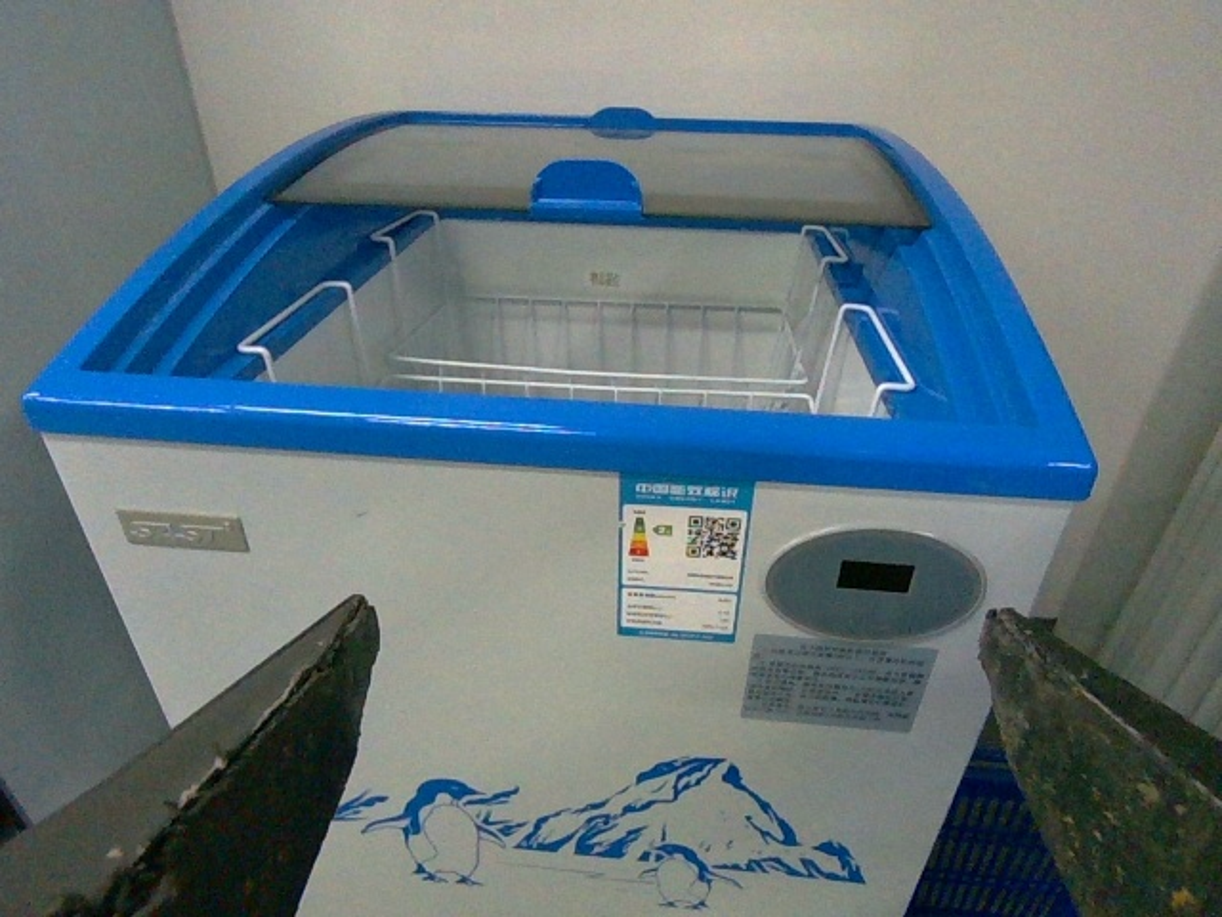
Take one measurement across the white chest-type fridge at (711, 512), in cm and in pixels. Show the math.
Real size: about 51.3 cm
Edges: (79, 512), (1068, 512)
Size in the image = 1068 - 79 = 989 px
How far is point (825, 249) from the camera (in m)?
0.678
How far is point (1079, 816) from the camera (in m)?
0.081
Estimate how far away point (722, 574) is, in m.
0.383
